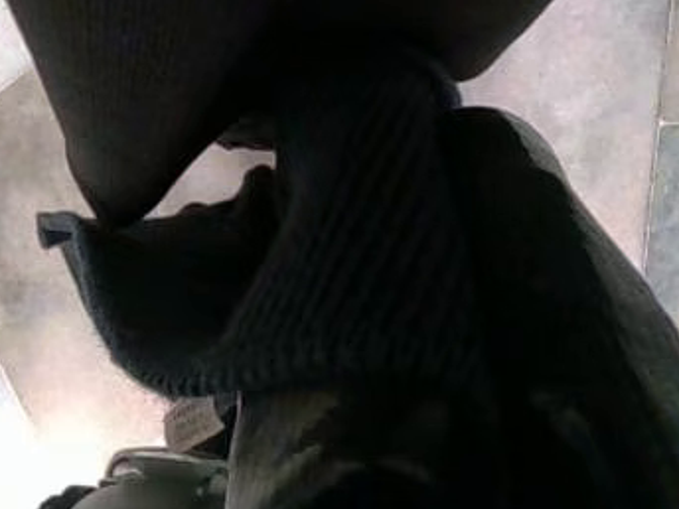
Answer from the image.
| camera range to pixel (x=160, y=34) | 2.8 inches |
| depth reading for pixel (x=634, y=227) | 26.6 inches |
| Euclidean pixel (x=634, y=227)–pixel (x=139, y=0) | 26.1 inches |
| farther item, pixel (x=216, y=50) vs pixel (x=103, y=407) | Pixel (x=103, y=407) |
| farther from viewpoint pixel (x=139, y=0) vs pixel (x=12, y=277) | Pixel (x=12, y=277) |
